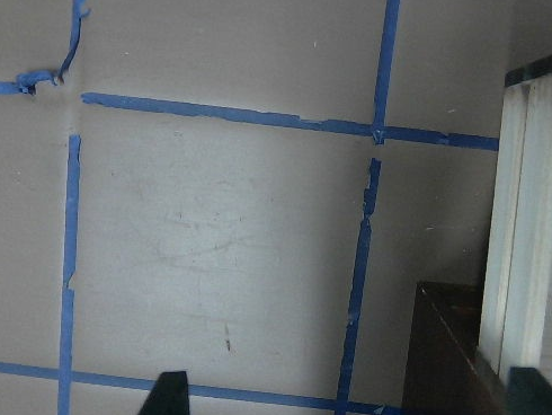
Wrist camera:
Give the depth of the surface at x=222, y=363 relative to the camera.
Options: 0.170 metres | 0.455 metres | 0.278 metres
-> 0.455 metres
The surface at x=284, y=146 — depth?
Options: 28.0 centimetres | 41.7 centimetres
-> 41.7 centimetres
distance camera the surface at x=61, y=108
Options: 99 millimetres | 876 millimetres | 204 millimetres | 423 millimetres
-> 423 millimetres
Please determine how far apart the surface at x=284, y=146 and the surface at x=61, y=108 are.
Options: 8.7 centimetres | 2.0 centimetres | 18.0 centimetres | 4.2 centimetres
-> 18.0 centimetres
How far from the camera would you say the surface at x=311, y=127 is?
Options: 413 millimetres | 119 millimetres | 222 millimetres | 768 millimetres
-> 413 millimetres
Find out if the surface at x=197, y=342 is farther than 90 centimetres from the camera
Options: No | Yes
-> No
